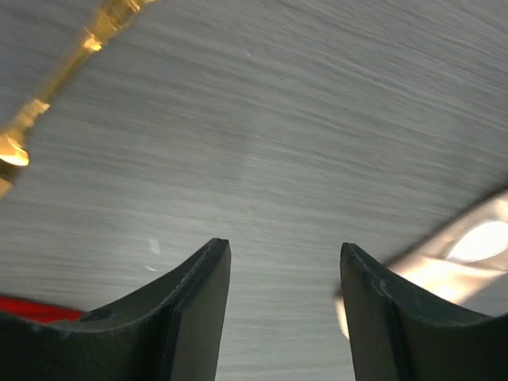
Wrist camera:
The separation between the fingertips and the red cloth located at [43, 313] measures 18.8 cm.
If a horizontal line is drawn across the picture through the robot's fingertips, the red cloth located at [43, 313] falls below it.
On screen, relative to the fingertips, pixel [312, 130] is higher.
